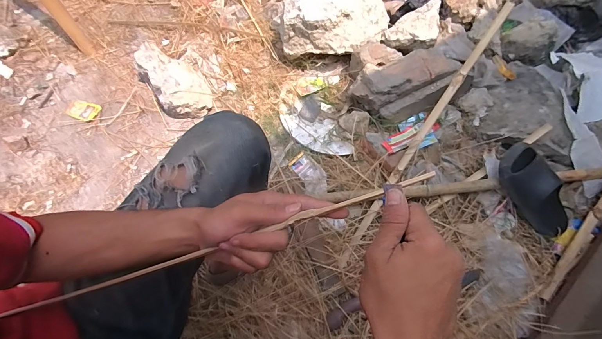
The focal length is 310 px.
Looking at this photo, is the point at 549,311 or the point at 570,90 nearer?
the point at 549,311

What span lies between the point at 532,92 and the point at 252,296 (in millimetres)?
1040

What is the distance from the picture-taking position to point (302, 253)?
0.814 m

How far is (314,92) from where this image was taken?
1.046m

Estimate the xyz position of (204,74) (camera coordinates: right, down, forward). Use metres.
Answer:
(-0.337, -0.333, 1.078)

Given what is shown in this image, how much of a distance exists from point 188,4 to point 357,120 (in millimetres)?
835

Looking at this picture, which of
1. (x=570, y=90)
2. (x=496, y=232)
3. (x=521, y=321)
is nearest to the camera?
(x=521, y=321)

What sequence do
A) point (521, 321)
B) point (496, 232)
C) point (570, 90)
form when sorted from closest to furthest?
point (521, 321) < point (496, 232) < point (570, 90)

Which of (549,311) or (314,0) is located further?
(314,0)

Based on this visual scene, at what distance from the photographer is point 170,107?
983 millimetres

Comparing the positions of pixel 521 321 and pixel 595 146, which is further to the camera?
pixel 595 146

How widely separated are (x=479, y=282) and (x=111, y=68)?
4.381 ft

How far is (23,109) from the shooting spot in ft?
3.282

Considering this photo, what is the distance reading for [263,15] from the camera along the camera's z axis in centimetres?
120.2

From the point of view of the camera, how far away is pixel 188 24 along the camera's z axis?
1182mm

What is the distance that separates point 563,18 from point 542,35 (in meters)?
0.194

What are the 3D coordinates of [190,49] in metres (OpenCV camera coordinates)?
(-0.406, -0.440, 1.128)

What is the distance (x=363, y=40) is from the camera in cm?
104.0

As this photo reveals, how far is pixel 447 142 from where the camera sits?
95.0 centimetres

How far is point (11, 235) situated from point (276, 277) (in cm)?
55.0

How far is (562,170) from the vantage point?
0.875m

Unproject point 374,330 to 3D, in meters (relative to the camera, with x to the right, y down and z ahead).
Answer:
(0.060, 0.132, 0.251)

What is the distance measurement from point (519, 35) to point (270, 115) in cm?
88.6
